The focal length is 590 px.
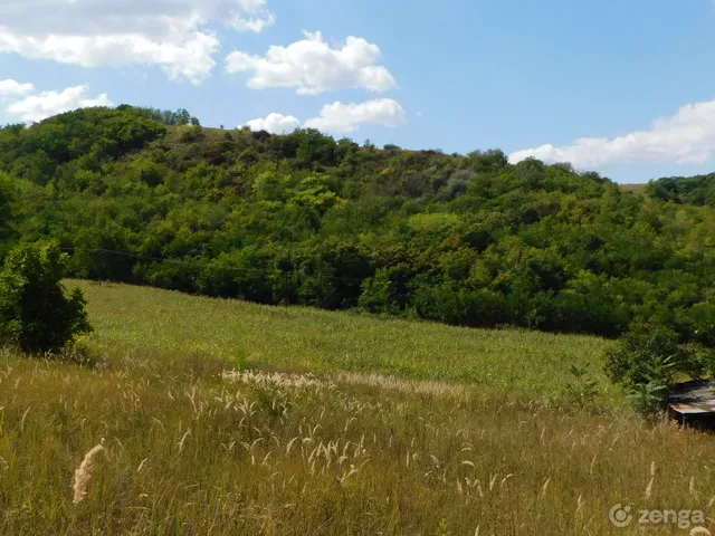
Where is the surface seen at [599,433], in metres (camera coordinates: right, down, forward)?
(3.13, 2.15, 7.69)

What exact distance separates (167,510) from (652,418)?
954 cm

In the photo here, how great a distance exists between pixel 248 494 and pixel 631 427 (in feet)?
24.6

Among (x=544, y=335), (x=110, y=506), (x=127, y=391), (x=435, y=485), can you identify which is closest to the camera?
(x=110, y=506)

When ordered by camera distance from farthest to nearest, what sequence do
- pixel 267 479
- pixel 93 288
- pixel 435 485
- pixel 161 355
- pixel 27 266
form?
1. pixel 93 288
2. pixel 161 355
3. pixel 27 266
4. pixel 435 485
5. pixel 267 479

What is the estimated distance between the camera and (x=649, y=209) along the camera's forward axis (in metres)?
73.2

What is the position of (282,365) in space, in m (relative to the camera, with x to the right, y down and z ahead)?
(-2.18, 2.83, 17.20)

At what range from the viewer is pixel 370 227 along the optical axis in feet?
248

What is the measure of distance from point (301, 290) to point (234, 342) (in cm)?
3297

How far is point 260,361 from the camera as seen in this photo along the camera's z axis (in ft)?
60.8

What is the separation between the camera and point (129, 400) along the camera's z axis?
5.32 meters

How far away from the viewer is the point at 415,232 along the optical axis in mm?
69500

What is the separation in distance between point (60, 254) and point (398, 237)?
58.3 meters

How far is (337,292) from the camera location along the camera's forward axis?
61500 mm

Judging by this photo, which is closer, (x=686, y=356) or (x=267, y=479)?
(x=267, y=479)

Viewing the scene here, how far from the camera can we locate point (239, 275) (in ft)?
201

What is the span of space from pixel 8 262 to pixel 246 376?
531 centimetres

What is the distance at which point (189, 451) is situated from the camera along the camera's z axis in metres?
3.99

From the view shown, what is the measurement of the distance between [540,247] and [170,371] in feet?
190

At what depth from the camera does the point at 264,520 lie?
114 inches

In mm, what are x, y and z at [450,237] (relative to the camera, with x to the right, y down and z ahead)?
(10056, -3312, 64062)

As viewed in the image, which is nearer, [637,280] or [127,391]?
[127,391]

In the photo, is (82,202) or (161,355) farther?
(82,202)
